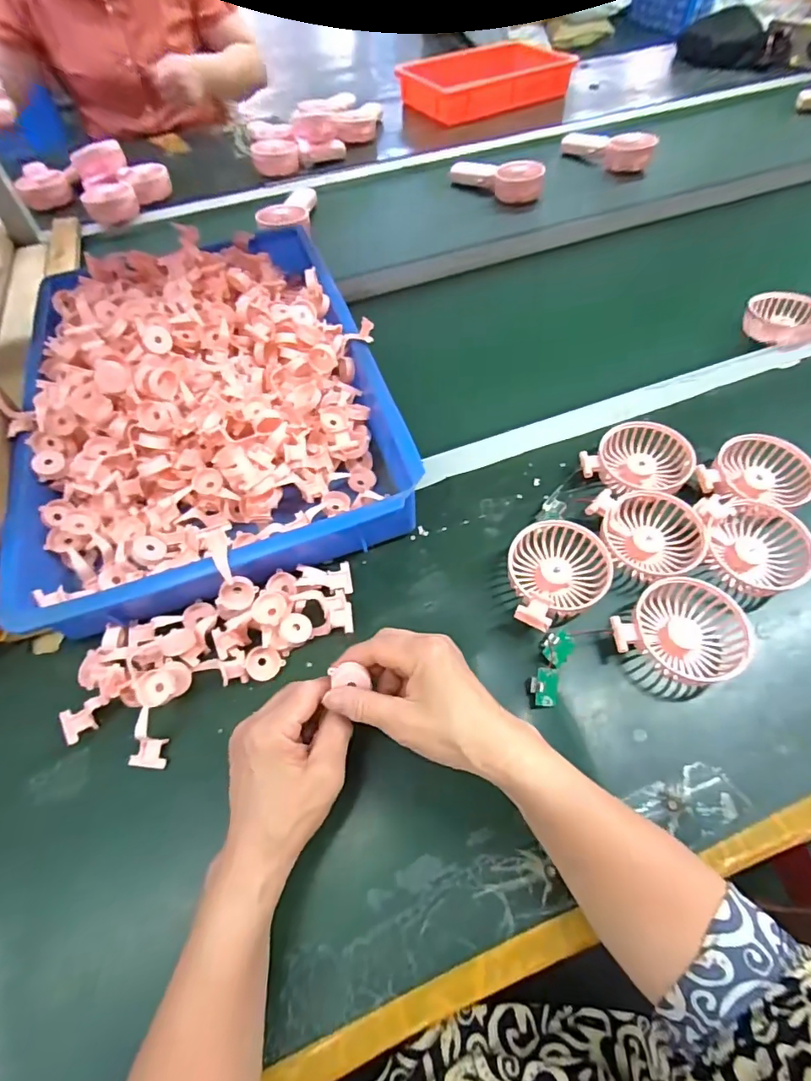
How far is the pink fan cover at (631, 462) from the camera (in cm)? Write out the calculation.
Edge pixels: (579, 457), (696, 458)
Actual size ≈ 12.2 cm
Size in the image = √((696 - 579)² + (458 - 457)²) = 117 px
Focal length ≈ 490 px
Distance = focal length · actual size / size in the image = 490 · 12.2 / 117 = 51.1 cm
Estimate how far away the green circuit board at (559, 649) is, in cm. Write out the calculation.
Edge pixels: (567, 632), (546, 664)
Actual size ≈ 3.3 cm
Size in the image = √((567 - 546)² + (664 - 632)²) = 38 px
Distance = focal length · actual size / size in the image = 490 · 3.3 / 38 = 42.6 cm
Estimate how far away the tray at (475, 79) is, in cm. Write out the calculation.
Edge pixels: (401, 101), (577, 62)
Actual size ≈ 41.7 cm
Size in the image = √((577 - 401)² + (101 - 62)²) = 180 px
Distance = focal length · actual size / size in the image = 490 · 41.7 / 180 = 113.5 cm
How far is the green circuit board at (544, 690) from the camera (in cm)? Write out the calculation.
Edge pixels: (544, 667), (544, 708)
Actual size ≈ 3.4 cm
Size in the image = 708 - 667 = 41 px
Distance = focal length · actual size / size in the image = 490 · 3.4 / 41 = 40.6 cm
